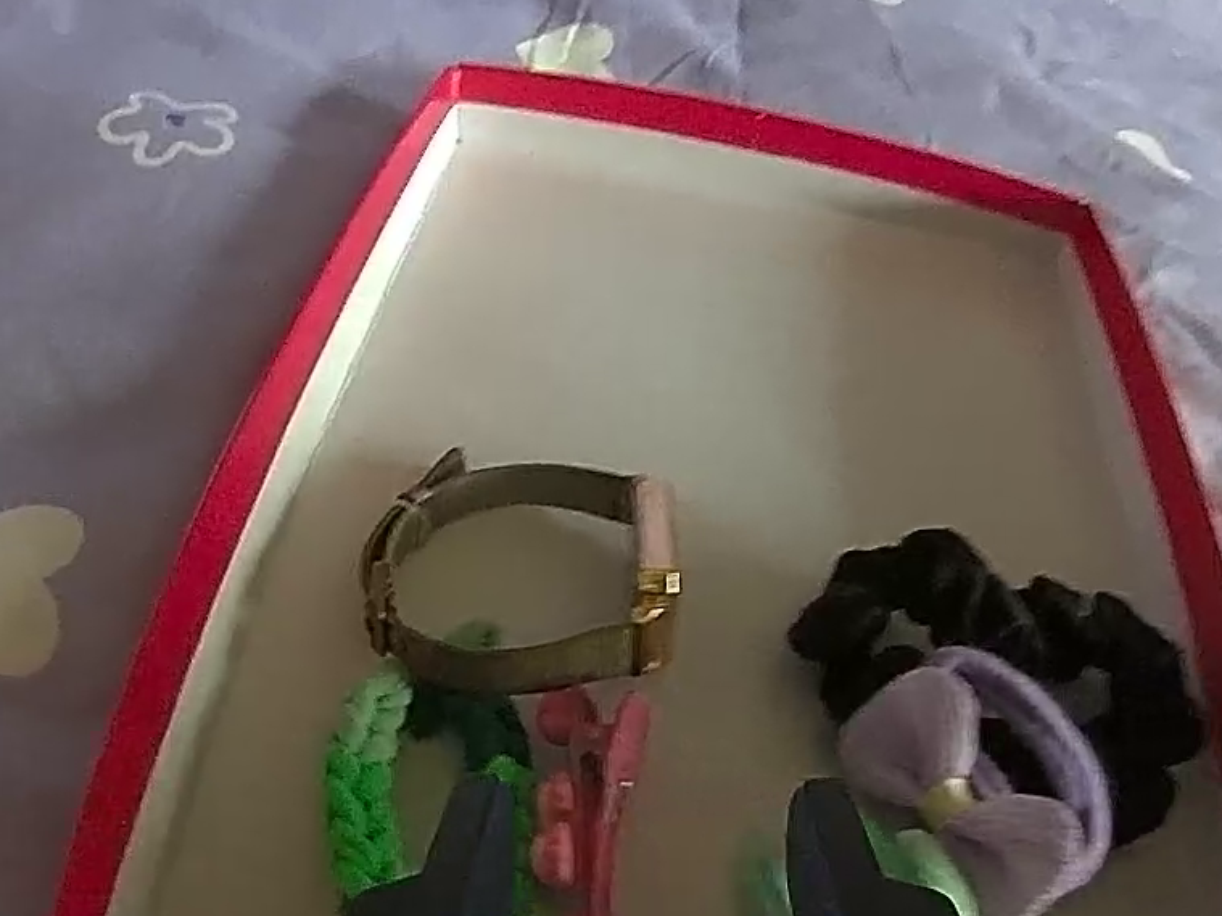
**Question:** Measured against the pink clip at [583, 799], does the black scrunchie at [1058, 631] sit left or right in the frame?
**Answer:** Right

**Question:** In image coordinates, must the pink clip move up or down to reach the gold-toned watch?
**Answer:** Up

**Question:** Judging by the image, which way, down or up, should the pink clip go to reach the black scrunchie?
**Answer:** Up

